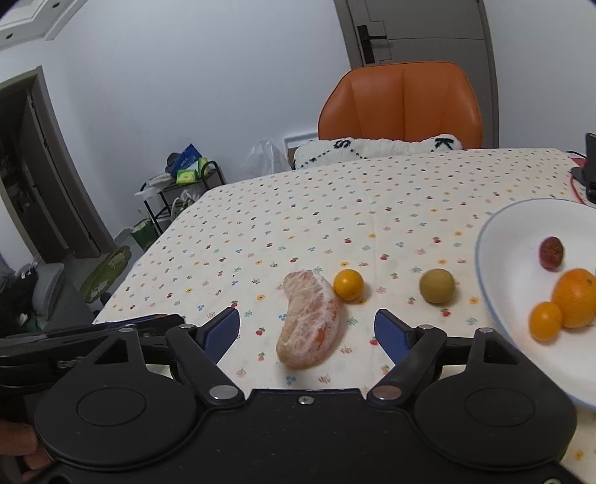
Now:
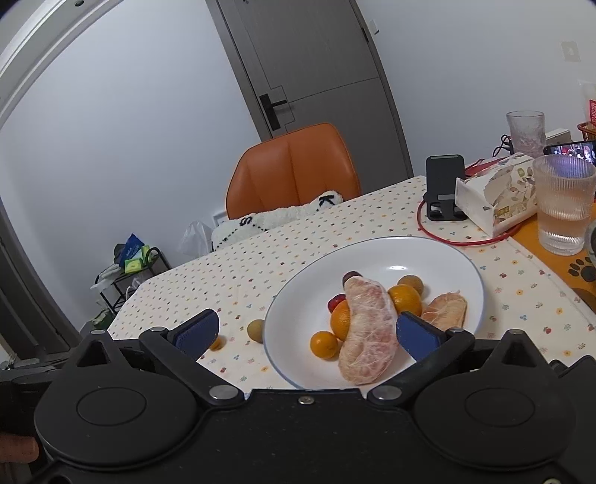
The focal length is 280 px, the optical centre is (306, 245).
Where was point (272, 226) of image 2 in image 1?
[374, 155]
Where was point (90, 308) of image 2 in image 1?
[130, 215]
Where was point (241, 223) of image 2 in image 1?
[336, 146]
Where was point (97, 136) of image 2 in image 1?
[167, 41]
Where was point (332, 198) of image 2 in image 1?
[450, 142]
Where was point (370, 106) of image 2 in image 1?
[471, 66]
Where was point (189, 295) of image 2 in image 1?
[288, 213]
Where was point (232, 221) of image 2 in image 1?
[323, 141]
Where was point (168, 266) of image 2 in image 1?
[224, 183]
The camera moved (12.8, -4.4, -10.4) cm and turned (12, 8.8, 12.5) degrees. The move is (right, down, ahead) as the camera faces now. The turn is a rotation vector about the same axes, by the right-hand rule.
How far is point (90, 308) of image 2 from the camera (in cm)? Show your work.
Same point in image 1: (130, 215)
Lens distortion: too large to triangulate
Depth by eye: about 204.6 cm
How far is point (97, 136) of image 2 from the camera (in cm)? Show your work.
Same point in image 1: (167, 41)
Lens distortion: too large to triangulate
Depth by eye: about 146.1 cm
